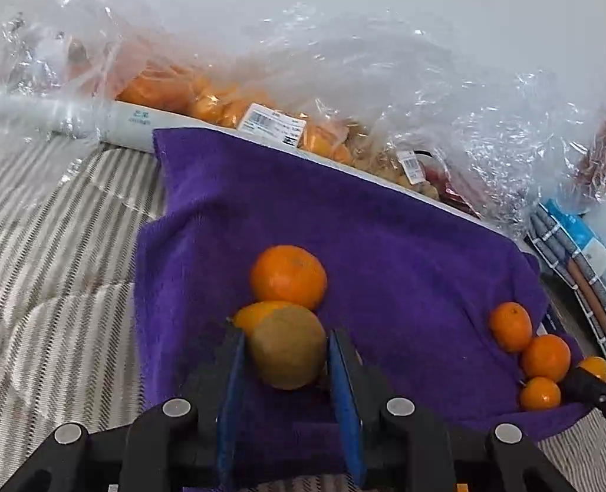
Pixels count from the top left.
the kiwi at x=287, y=353 depth estimate (cm): 11.5
depth reading for point x=140, y=433 (cm): 6.4
distance the kiwi at x=287, y=353 to point x=529, y=256 (cm): 35.9
point x=292, y=106 or point x=381, y=441 farther away: point x=292, y=106
point x=529, y=256 depth from viewpoint (cm): 35.7
lens-to-point x=109, y=481 distance (cm): 6.0
point x=582, y=190 distance from viewpoint (cm): 31.7
measured distance point x=381, y=441 to point x=465, y=298 (cm): 23.9
